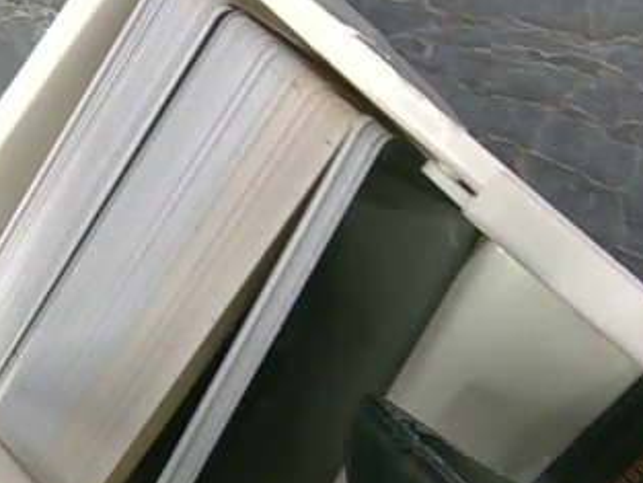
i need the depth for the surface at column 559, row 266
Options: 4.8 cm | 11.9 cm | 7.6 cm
11.9 cm

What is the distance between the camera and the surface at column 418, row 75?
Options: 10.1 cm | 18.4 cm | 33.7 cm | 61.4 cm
18.4 cm

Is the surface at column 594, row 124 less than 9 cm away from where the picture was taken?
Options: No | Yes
No

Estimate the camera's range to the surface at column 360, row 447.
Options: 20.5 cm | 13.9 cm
13.9 cm

